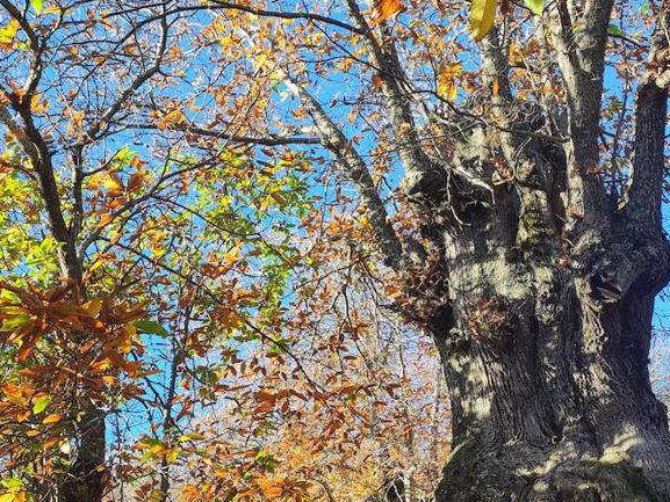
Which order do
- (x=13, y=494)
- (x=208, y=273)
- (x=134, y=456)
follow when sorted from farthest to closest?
(x=208, y=273)
(x=134, y=456)
(x=13, y=494)

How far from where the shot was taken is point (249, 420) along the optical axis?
6979mm

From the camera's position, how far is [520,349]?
718 cm

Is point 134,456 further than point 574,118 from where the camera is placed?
No

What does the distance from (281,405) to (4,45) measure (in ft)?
11.7

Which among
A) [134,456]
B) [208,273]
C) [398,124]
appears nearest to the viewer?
[134,456]

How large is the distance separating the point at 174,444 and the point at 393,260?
3.70 meters

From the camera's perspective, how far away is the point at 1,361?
6.23m

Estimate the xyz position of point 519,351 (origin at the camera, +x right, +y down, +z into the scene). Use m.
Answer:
(1.82, 1.00, 7.17)

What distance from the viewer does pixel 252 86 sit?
8071 millimetres

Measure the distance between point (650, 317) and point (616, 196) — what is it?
4.15 ft

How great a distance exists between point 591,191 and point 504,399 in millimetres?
2153

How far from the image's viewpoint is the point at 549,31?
23.7 feet

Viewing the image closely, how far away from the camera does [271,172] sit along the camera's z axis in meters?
7.42

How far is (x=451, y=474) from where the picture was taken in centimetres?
688

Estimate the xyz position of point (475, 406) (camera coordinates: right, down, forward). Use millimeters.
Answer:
(1402, 1552, 7214)

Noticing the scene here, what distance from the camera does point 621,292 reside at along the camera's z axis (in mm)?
6706

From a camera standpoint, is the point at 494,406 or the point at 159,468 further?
the point at 494,406

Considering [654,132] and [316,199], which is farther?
[316,199]

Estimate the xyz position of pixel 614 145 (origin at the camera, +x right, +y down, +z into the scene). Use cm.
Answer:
(283, -105, 749)

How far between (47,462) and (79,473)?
1.21m

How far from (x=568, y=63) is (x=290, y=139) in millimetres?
2719

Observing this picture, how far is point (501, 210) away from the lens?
26.5 ft
